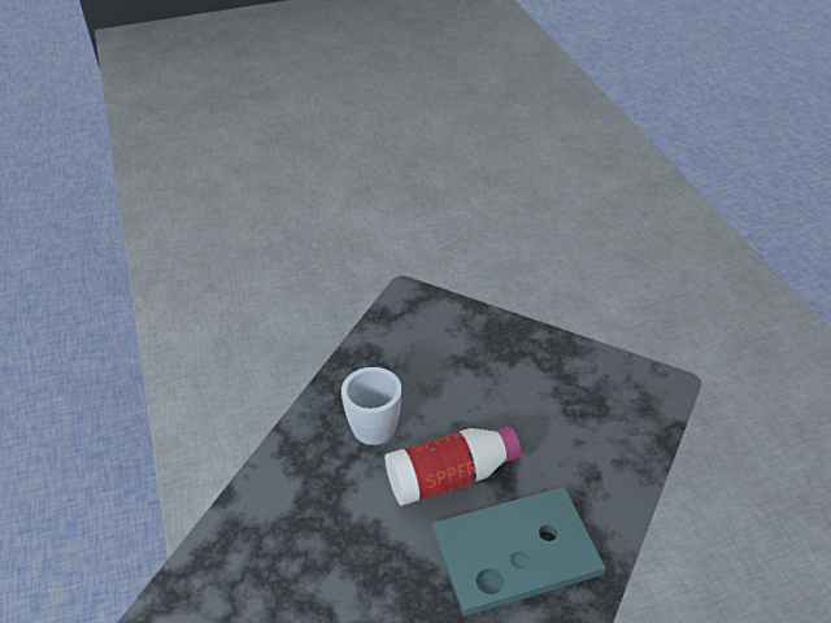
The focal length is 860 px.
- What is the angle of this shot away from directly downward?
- 46 degrees
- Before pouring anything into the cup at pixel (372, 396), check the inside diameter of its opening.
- 0.044 meters
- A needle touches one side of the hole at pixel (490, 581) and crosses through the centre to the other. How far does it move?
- 0.023 meters
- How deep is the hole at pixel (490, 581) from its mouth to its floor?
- 0.008 meters
